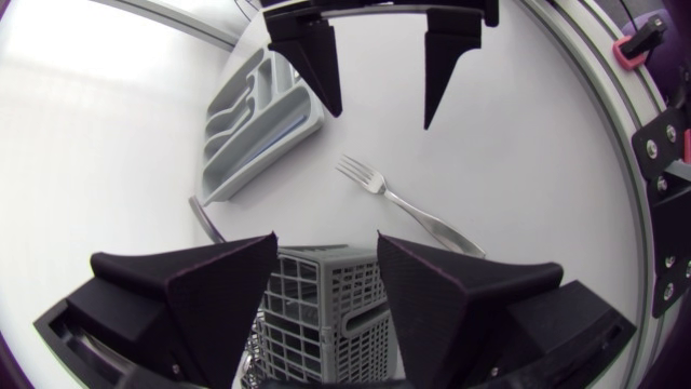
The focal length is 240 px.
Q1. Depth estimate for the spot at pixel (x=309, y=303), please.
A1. Somewhere near 157 mm.

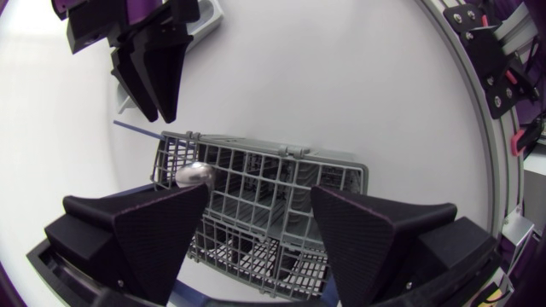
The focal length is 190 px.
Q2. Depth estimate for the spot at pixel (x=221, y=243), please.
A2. Somewhere near 173 mm.

